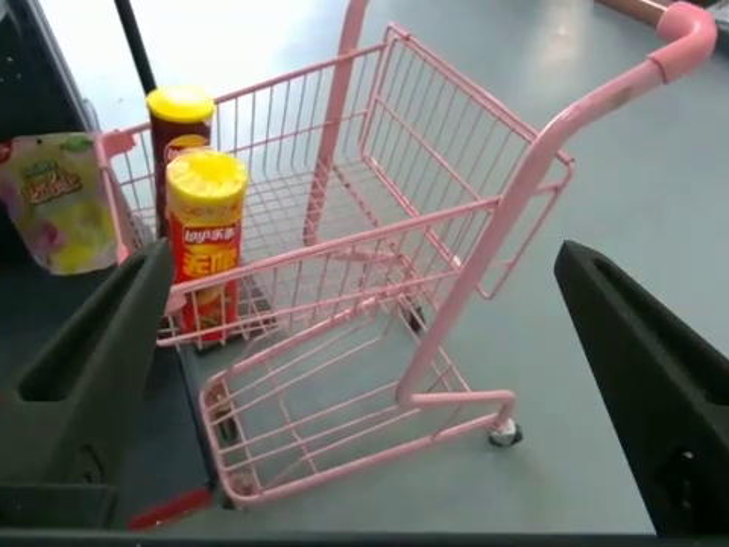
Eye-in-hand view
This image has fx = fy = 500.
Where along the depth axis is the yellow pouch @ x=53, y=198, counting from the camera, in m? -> Somewhere near 0.664 meters.
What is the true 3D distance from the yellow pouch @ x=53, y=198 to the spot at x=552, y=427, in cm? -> I get 111.9 centimeters.
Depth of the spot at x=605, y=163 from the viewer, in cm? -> I'd estimate 184.2 centimeters.
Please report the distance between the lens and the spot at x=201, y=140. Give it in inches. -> Maybe 20.4 inches.
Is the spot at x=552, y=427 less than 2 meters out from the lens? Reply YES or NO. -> YES
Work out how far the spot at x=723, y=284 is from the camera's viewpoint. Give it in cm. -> Maybe 152.7 centimeters.
